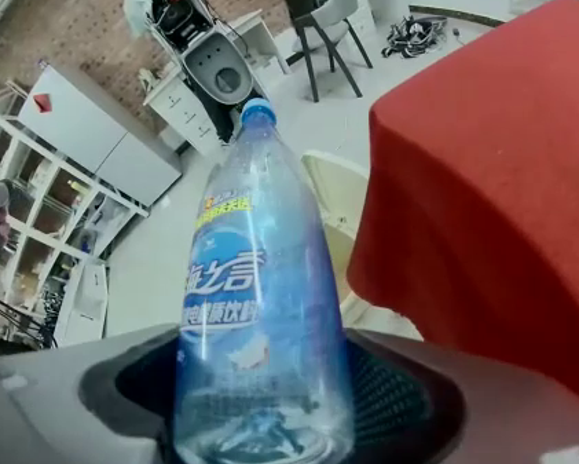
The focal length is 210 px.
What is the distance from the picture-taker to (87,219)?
1.481 metres

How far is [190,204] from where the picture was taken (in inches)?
62.14

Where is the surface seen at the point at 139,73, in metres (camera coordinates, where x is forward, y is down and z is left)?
(1.371, -1.538, 1.396)

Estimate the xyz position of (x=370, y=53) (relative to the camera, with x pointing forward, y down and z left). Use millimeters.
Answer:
(1480, -1593, -781)

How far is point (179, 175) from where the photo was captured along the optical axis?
179.6 centimetres

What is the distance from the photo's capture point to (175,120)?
1.457 m

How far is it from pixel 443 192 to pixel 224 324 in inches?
4.81

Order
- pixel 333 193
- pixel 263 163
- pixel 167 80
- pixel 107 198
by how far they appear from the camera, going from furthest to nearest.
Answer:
pixel 107 198 > pixel 167 80 > pixel 333 193 > pixel 263 163

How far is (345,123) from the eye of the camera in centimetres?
123.0

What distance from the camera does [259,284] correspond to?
6.3 centimetres

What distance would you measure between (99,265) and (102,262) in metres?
0.061

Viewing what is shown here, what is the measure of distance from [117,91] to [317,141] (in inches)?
78.45

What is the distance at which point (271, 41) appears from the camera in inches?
54.28

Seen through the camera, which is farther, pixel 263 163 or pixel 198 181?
pixel 198 181

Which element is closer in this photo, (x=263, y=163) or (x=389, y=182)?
(x=263, y=163)

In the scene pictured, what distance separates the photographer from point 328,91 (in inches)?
57.31

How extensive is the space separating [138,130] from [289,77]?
5.017 feet

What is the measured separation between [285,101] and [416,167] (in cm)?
189.1

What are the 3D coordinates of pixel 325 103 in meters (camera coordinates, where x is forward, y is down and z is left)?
(1.396, -0.945, -0.285)

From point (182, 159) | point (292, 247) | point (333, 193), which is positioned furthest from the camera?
point (182, 159)

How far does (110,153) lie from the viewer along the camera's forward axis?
1.292 m

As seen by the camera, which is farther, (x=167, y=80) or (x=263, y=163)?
(x=167, y=80)

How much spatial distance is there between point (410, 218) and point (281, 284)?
0.380 ft
